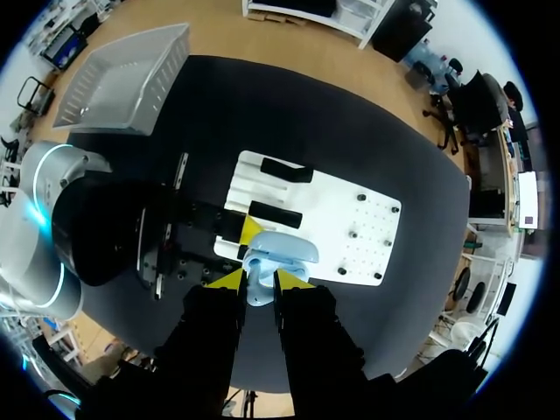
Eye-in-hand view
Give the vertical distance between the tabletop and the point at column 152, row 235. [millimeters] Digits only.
143
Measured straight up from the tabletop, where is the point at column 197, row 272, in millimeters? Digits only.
129
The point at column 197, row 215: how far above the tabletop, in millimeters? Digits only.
134
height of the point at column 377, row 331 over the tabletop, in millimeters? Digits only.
0
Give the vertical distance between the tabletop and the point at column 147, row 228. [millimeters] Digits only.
144
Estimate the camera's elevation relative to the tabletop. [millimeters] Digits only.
267
